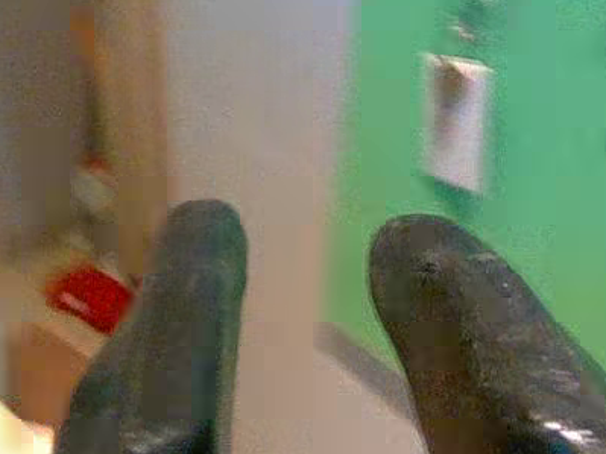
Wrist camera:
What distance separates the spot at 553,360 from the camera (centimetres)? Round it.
6cm

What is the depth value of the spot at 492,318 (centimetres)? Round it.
7cm

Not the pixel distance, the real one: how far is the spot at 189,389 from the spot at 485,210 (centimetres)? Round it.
36cm

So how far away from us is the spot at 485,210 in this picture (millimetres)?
397mm

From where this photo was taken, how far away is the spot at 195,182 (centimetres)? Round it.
71cm

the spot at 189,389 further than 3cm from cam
yep

